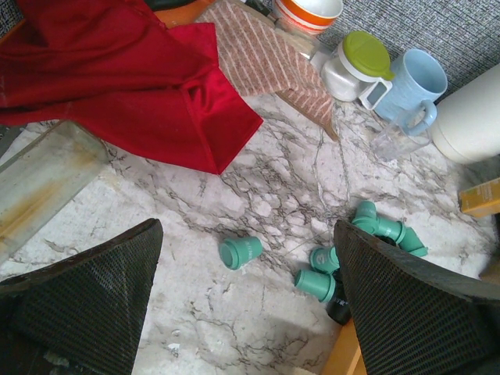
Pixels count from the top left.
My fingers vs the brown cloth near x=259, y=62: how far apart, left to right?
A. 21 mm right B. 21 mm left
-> A.
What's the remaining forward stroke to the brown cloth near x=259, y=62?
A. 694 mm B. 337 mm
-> B.
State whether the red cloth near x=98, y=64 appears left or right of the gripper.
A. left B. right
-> A.
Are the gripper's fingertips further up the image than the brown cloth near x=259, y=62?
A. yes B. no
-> B.
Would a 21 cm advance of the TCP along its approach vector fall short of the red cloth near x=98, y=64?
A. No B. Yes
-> B.
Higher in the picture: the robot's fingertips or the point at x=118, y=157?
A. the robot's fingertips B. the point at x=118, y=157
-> B.
